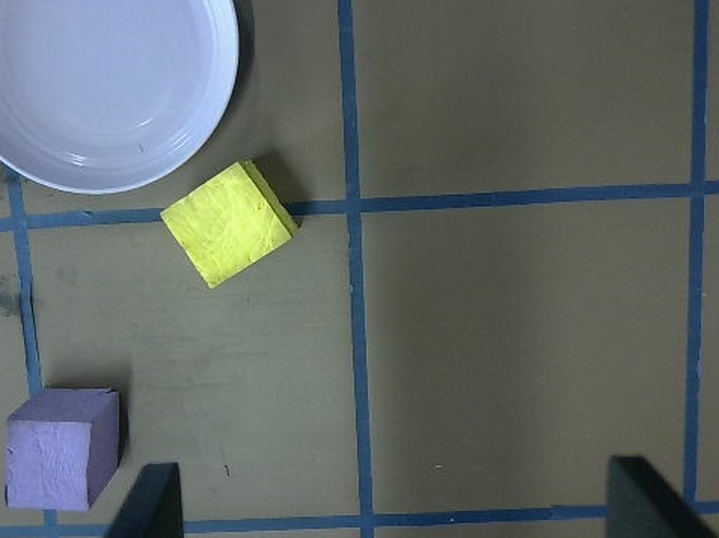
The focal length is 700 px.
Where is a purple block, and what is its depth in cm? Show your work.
Position in the image: (65, 446)
Edge pixels: (60, 511), (64, 389)
Apparent size = √((64 - 60)² + (511 - 389)²) = 122 px
Physical size ≈ 8.3 cm
Distance from the camera = focal length × physical size / apparent size = 700 × 8.3 / 122 = 47.6 cm
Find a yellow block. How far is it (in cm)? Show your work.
Position in the image: (228, 225)
Edge pixels: (185, 253), (275, 192)
Apparent size = √((275 - 185)² + (253 - 192)²) = 109 px
Physical size ≈ 6.9 cm
Distance from the camera = focal length × physical size / apparent size = 700 × 6.9 / 109 = 44.3 cm
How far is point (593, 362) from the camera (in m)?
0.504
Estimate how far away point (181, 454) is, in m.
0.521
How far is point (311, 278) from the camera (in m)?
0.501
